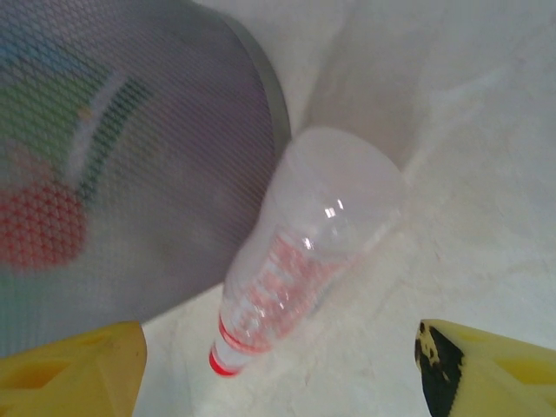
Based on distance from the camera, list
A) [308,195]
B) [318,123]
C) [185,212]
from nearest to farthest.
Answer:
[308,195]
[185,212]
[318,123]

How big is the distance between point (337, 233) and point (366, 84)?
8.8 centimetres

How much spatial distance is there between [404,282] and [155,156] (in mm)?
137

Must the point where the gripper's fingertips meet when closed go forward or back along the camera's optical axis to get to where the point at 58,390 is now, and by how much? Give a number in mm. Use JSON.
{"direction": "back", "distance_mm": 33}

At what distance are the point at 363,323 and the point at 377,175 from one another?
0.334 feet

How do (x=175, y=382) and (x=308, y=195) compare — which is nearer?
(x=308, y=195)

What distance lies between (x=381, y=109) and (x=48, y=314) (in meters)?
0.175

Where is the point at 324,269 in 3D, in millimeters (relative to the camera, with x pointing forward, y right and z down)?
(145, 21, 26)

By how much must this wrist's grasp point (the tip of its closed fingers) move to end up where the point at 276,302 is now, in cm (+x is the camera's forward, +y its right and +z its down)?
(7.4, 0.0, 1.0)

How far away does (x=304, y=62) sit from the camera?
0.196 meters

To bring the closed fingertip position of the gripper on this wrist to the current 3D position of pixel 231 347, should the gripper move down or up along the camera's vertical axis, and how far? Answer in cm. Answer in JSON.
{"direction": "down", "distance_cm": 5.4}

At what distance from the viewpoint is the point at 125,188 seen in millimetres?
139

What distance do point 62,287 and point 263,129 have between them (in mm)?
123

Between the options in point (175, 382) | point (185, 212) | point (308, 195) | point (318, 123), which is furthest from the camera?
point (175, 382)

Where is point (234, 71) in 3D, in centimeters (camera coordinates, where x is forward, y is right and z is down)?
(18.7, -2.1, -7.6)

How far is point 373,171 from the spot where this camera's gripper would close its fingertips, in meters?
0.076

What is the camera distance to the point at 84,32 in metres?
0.136

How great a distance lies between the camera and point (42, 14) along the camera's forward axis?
126 mm

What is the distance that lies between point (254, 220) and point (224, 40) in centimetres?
10.4

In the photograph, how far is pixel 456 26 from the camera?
0.144 m

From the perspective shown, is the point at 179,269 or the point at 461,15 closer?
the point at 461,15

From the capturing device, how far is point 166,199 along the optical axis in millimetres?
152

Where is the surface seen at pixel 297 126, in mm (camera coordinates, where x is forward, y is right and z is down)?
(207, 14, -50)

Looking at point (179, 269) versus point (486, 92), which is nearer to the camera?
point (486, 92)

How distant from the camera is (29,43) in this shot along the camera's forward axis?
0.399ft

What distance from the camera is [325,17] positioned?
183 mm

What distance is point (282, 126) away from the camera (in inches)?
8.06
